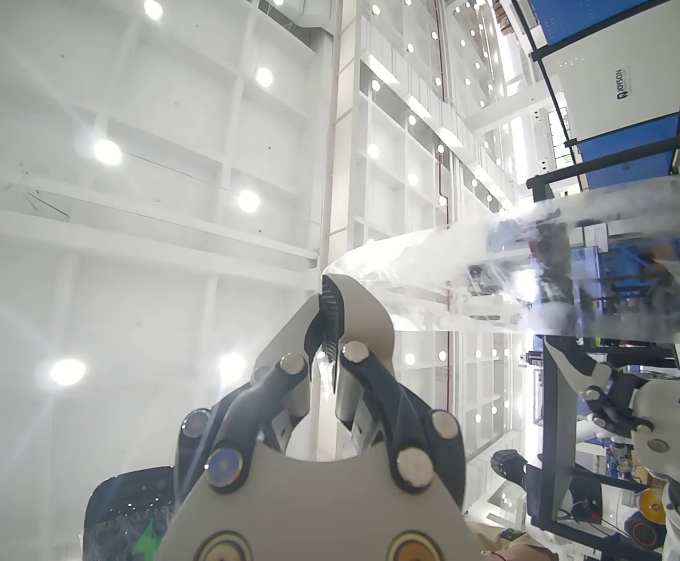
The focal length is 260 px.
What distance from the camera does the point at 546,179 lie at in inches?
20.70

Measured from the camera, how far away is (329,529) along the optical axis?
0.066 m

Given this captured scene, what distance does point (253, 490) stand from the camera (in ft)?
0.229

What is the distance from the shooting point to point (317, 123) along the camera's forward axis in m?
4.372

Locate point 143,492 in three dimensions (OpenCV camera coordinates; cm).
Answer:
(-27.6, 30.0, 36.2)

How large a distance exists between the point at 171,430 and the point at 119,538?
10.482 ft

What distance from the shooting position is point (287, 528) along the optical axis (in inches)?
2.62

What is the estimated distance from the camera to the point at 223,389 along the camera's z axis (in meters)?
3.223

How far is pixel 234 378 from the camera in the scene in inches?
130.33

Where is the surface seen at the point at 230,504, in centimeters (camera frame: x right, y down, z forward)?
(-2.7, 5.8, 6.8)

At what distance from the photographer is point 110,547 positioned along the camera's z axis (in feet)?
0.962

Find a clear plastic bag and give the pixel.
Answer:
(478, 276)

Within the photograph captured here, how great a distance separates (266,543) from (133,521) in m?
0.439
